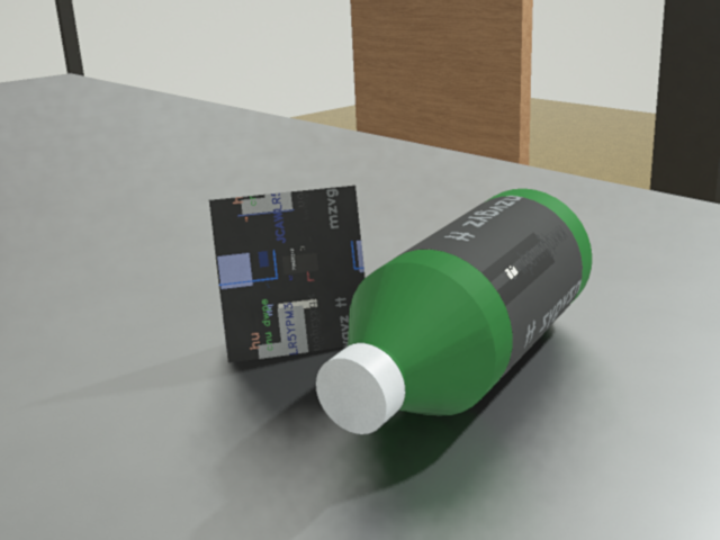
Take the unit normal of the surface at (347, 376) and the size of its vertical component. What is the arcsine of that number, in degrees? around 0°
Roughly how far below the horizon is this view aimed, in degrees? around 21°
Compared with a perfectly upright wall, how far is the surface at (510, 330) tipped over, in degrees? around 9°
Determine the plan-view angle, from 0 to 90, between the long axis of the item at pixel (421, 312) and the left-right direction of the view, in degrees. around 58°
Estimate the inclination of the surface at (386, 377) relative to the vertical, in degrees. around 34°
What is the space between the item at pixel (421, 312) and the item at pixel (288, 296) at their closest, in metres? around 0.025 m
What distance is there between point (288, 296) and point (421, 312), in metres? around 0.109 m
